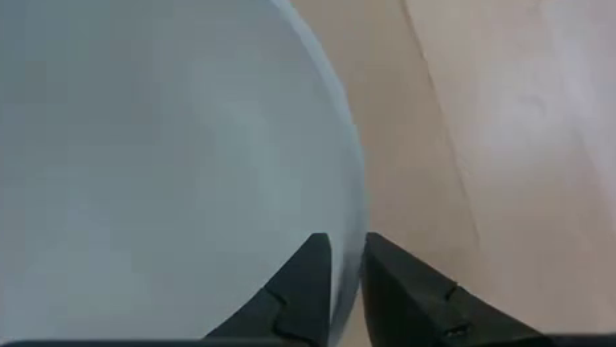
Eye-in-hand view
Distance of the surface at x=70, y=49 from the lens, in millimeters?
129 mm
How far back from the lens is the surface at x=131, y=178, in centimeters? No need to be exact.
14 cm
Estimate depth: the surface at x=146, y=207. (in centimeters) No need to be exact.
15 cm
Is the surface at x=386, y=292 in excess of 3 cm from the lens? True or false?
true
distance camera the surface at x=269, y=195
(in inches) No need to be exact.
5 in
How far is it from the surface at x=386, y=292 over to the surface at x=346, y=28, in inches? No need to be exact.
5 in
